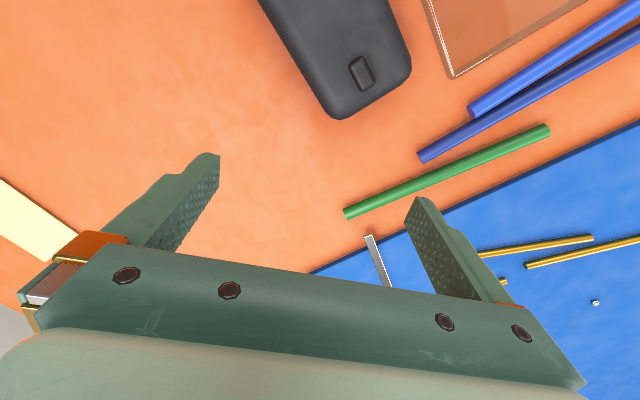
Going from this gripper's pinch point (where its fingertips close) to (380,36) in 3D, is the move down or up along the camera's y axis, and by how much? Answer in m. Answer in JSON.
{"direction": "up", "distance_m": 0.141}

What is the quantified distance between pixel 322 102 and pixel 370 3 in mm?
91

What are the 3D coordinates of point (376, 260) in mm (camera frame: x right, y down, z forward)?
(86, 92, 405)

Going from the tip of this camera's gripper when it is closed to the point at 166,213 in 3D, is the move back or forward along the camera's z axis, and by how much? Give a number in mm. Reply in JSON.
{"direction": "back", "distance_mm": 60}

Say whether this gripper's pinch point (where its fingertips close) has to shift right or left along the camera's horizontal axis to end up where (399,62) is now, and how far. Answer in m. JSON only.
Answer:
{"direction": "right", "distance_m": 0.075}

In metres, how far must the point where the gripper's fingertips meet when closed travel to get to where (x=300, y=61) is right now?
0.162

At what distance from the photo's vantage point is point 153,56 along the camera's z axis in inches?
10.96

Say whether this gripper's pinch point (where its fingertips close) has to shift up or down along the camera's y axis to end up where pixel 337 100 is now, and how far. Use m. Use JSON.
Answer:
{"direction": "up", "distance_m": 0.094}

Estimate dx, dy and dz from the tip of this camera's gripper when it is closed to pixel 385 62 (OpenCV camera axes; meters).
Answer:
(0.062, -0.123, 0.095)

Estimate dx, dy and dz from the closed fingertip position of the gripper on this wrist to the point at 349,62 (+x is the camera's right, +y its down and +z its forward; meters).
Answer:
(0.028, -0.123, 0.095)

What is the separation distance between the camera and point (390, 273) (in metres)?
0.427

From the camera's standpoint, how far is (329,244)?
414mm

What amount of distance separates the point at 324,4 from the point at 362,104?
9.1cm

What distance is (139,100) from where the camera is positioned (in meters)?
0.301

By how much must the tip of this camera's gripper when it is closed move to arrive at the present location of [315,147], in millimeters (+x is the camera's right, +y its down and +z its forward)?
(-5, -61, 179)

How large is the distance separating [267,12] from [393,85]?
0.133 m

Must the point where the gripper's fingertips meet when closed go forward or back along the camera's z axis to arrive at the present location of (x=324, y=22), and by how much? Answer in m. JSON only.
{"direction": "forward", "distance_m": 0.079}

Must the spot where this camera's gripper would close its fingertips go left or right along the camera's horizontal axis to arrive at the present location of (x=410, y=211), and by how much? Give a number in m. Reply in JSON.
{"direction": "right", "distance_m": 0.054}

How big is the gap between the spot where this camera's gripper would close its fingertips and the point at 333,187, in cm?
21.0

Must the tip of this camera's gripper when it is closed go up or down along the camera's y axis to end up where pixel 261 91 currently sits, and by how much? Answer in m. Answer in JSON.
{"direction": "up", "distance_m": 0.117}
